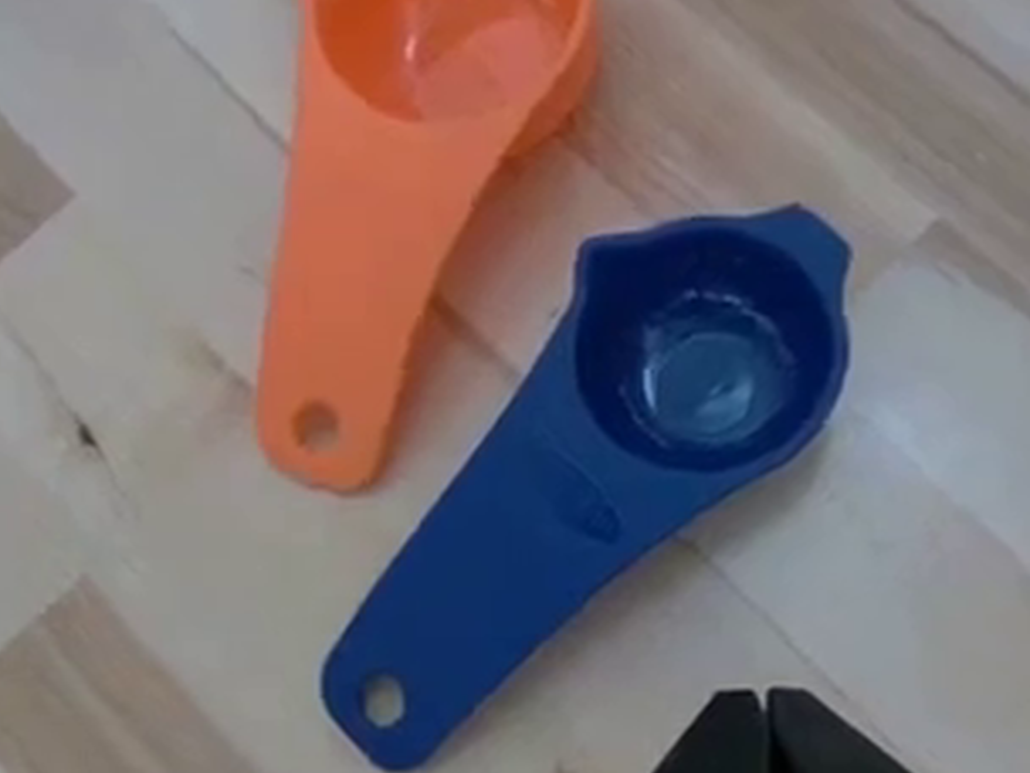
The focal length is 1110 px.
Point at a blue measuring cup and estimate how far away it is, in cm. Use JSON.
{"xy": [679, 394], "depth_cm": 22.5}
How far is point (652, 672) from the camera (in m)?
0.217
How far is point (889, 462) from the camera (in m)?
0.222
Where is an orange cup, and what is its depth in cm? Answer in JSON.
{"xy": [445, 25], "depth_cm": 22.5}
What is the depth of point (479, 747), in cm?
21.7
